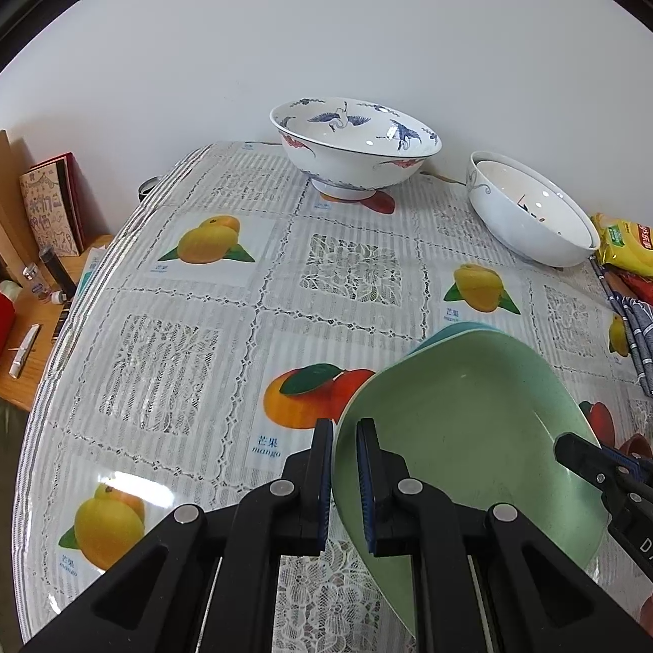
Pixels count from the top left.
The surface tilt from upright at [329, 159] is 23°.
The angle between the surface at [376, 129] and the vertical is 22°.
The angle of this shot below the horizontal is 56°.
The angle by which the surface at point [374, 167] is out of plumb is 22°.
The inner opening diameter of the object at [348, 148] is 16.8 cm.
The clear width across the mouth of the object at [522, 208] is 18.7 cm.
